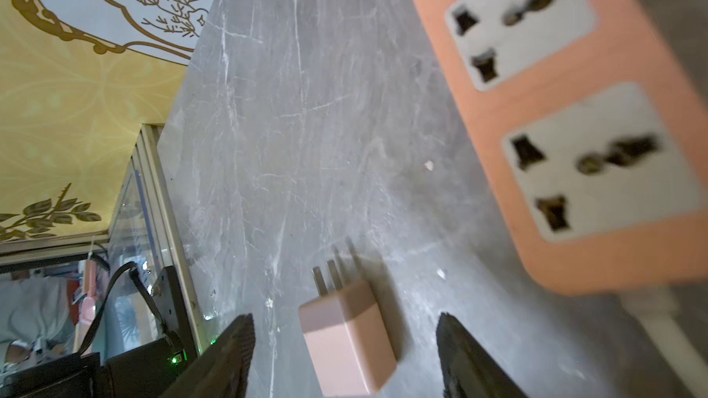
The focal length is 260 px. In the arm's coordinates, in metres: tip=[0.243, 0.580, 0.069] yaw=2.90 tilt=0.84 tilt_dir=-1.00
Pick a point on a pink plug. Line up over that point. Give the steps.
Pink plug: pixel (346, 344)
Spot straight below the gripper: (404, 292)
Gap right in the image ~ -0.020 m
Gap up in the image ~ -0.022 m
Image right, in the arm's axes = (cos(yaw), sin(yaw)) = (cos(2.90), sin(2.90)) = (-0.971, 0.239)
Image up, in the arm's axes = (-sin(yaw), cos(yaw)) = (-0.239, -0.971)
Move = gap right * image right + gap up * image up = -0.020 * (-0.971, 0.239) + (-0.022) * (-0.239, -0.971) = (0.025, 0.017) m
Target = tip + move = (0.243, 0.580) + (0.025, 0.017) = (0.268, 0.597) m
Length of the move = sqrt(0.025**2 + 0.017**2) = 0.030 m
Lined up already (within 0.02 m)? 0.030 >= 0.02, so no
